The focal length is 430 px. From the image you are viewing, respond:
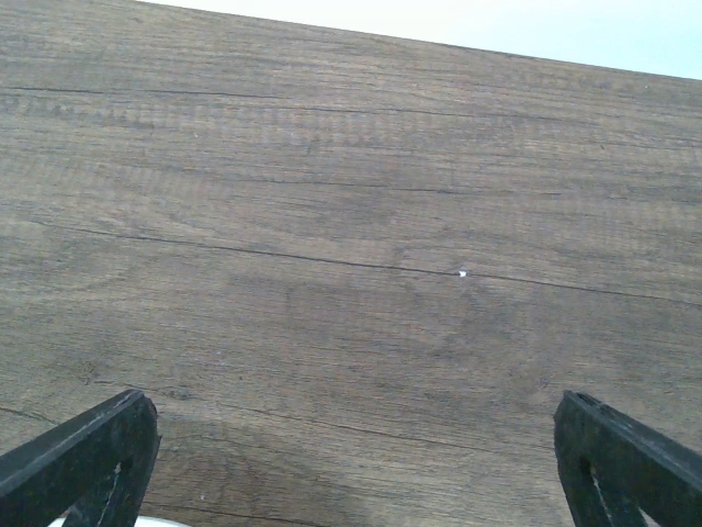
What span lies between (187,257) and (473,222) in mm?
155

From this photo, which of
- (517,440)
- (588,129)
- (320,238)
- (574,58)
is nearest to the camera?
(517,440)

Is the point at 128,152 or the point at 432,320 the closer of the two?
the point at 432,320

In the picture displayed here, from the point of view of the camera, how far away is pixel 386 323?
0.698 feet

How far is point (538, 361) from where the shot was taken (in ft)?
0.691

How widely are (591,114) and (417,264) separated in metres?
0.162

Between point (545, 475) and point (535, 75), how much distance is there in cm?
24.3

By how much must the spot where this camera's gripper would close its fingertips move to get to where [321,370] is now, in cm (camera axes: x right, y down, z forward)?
(-1.4, 1.6, 10.7)

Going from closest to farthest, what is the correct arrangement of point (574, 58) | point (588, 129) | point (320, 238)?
point (320, 238)
point (588, 129)
point (574, 58)

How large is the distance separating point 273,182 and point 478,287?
12.5 centimetres

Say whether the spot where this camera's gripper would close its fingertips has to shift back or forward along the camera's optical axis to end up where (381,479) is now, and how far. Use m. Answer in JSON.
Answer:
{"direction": "forward", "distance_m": 0.091}

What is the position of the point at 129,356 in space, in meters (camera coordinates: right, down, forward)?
(-0.102, 0.043, 0.198)

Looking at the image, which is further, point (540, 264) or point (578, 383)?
point (540, 264)

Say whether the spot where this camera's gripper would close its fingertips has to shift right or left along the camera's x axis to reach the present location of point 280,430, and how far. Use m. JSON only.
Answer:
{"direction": "left", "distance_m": 0.032}

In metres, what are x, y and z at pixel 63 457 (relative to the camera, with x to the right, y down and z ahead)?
(-0.044, 0.030, 0.066)

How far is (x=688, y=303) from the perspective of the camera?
0.229 meters

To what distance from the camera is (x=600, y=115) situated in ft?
0.901

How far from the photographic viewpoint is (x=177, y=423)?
18.9 cm

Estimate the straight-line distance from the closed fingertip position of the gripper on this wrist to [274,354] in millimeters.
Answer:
114

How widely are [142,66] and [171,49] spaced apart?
2.2 centimetres

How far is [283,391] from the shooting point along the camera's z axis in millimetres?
197

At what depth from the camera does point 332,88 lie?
267 mm

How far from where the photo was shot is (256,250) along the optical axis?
222mm

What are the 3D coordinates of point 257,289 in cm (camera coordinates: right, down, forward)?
(-4.6, 1.3, 21.5)

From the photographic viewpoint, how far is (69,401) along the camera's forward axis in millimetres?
189

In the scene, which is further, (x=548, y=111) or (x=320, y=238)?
(x=548, y=111)

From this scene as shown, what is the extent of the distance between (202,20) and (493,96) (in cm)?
19.8
